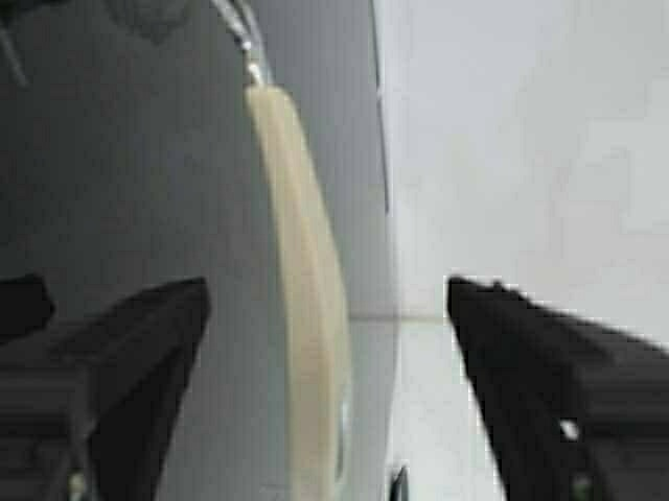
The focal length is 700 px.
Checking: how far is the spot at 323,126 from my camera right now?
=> Around 46.0 centimetres
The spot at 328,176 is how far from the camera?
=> Around 47.6 centimetres
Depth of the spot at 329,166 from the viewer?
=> Around 48.1 centimetres
